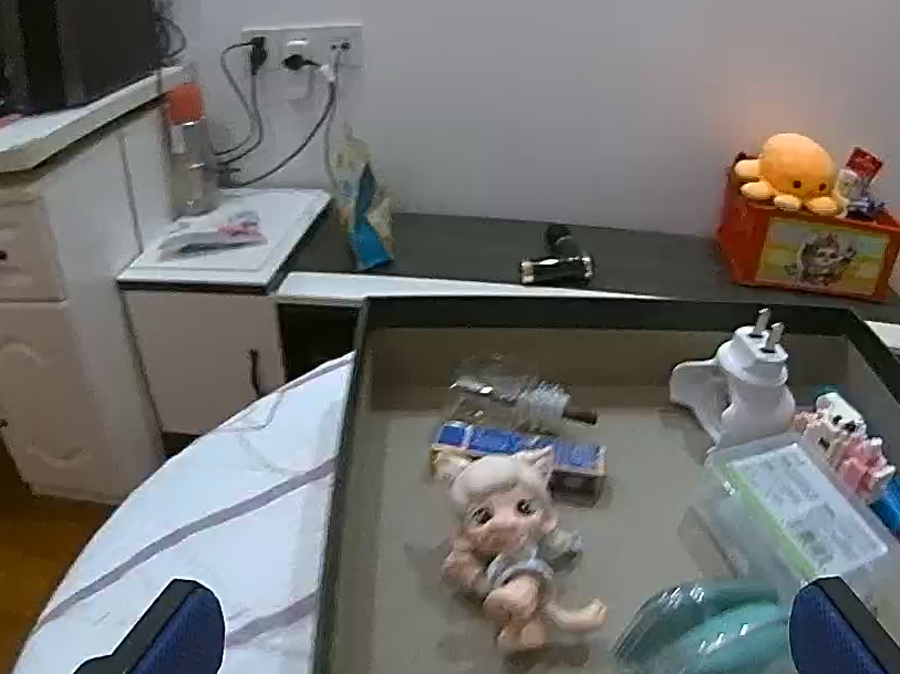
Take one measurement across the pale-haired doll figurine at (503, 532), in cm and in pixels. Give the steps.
True size ≈ 7.3 cm
Endpoints: (478, 458), (543, 644)
Apparent size = sqrt((543 - 478)^2 + (644 - 458)^2) = 197 px
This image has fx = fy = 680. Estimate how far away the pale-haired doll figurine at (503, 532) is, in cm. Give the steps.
Distance = focal length * true size / apparent size = 680 * 7.3 / 197 = 25.2 cm
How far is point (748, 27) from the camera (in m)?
1.097
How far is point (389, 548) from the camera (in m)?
0.277
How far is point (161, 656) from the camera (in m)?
0.083
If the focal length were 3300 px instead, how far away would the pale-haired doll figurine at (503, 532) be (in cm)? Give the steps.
Distance = focal length * true size / apparent size = 3300 * 7.3 / 197 = 122.3 cm
